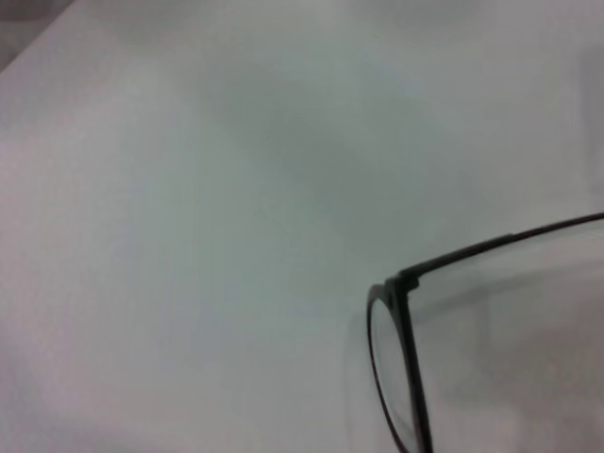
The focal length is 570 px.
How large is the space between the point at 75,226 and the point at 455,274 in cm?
16.0

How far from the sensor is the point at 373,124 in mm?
240

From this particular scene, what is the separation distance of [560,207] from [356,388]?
0.119 metres

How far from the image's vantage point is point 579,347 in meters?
0.259

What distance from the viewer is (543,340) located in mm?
256

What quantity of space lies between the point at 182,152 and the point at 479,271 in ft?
0.447

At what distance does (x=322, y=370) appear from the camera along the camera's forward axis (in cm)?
24.1

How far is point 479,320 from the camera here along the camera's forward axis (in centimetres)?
25.0

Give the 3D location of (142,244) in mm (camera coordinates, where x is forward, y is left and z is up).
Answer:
(230, 67, -6)

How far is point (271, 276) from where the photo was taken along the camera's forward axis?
0.775 ft

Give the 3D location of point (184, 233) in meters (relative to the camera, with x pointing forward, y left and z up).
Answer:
(0.231, 0.050, -0.002)

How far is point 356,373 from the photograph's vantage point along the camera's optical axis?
243 mm

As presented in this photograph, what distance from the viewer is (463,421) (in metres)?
0.252

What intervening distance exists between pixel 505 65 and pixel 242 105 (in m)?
0.113

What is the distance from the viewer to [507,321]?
0.252m

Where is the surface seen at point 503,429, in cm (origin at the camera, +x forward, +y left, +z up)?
(25.5, -8.6, -8.9)

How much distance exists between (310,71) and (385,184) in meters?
0.056

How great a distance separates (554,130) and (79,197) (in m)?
0.201
